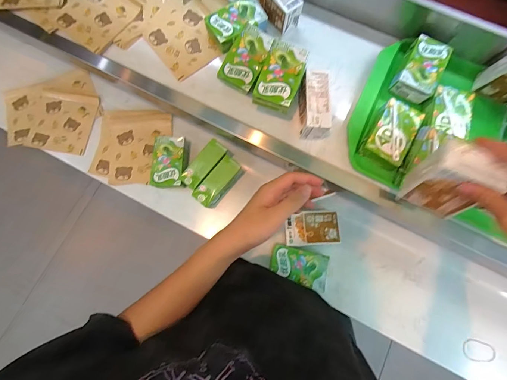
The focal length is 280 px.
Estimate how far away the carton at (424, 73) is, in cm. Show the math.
Opposite edges: (435, 39), (405, 100)
Actual span ≈ 12.6 cm
Apparent span = √((435 − 405)² + (100 − 39)²) = 68 px
Distance = focal length × actual span / apparent span = 280 × 12.6 / 68 = 51.9 cm
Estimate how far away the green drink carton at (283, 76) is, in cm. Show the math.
Opposite edges: (292, 45), (266, 107)
Actual span ≈ 11.3 cm
Apparent span = √((292 − 266)² + (107 − 45)²) = 67 px
Distance = focal length × actual span / apparent span = 280 × 11.3 / 67 = 47.2 cm
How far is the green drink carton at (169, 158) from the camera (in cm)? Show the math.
Opposite edges: (169, 136), (169, 187)
Actual span ≈ 11.1 cm
Apparent span = 187 − 136 = 51 px
Distance = focal length × actual span / apparent span = 280 × 11.1 / 51 = 60.9 cm
